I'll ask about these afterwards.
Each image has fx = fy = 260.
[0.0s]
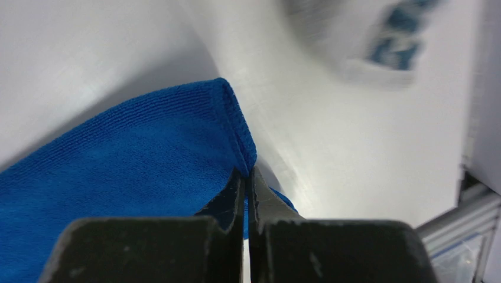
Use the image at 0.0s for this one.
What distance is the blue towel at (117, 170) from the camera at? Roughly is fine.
About 15 centimeters
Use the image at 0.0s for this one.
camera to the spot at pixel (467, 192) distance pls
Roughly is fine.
About 33 centimeters
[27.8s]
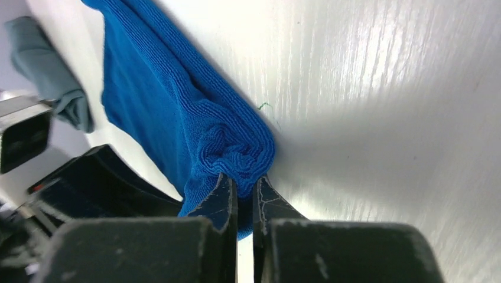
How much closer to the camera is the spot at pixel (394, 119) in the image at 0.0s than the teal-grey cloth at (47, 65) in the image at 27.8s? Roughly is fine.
25 centimeters
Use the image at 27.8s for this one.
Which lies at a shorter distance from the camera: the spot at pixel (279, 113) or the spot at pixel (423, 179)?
The spot at pixel (423, 179)
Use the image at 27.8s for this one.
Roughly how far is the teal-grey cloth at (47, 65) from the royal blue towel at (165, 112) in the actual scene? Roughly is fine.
About 39 centimeters
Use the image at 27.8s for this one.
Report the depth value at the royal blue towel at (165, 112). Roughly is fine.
About 20 centimeters
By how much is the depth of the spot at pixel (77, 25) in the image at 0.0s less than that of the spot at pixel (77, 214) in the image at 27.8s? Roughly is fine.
7 centimeters
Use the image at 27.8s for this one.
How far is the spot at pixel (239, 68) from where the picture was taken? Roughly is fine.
About 14 centimeters
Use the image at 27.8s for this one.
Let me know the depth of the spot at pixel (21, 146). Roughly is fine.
About 19 centimeters
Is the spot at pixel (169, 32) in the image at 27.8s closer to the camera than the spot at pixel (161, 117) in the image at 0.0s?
Nope
